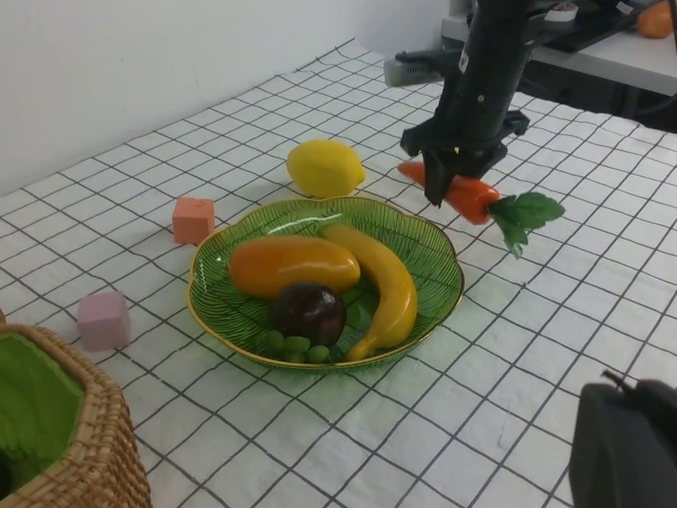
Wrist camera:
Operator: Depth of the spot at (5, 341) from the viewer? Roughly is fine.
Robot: About 42cm
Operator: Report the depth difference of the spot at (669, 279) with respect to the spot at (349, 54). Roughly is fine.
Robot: About -53cm
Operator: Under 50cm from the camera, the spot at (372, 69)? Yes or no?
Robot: No
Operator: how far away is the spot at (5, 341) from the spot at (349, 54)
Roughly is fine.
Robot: About 90cm
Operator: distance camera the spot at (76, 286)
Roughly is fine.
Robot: About 66cm
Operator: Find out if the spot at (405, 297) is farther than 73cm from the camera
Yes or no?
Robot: No
